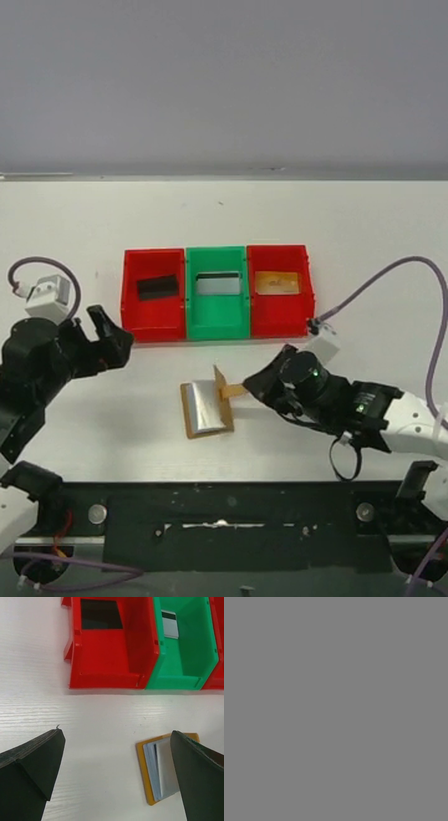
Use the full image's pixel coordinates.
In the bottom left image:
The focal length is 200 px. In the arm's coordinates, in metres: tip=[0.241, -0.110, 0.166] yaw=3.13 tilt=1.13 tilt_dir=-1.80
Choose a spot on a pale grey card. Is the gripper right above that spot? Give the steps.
Pale grey card: at (170, 625)
Spot straight below the gripper: (73, 741)
Gap right in the image: about 0.173 m
Gap up in the image: about 0.230 m
Image right, in the arm's axes = (cos(yaw), sin(yaw)) = (cos(3.13), sin(3.13)) = (-1.000, 0.012)
Image up, in the arm's axes = (-sin(yaw), cos(yaw)) = (-0.012, -1.000)
Move = gap right * image right + gap up * image up = 0.173 * (-1.000, 0.012) + 0.230 * (-0.012, -1.000) = (-0.176, -0.228) m
New position = tip + move = (0.241, -0.110) + (-0.176, -0.228) = (0.065, -0.338) m
Length of the move = sqrt((-0.176)^2 + (-0.228)^2) = 0.288 m
Lined up (within 0.02 m)? 0.288 >= 0.02, so no
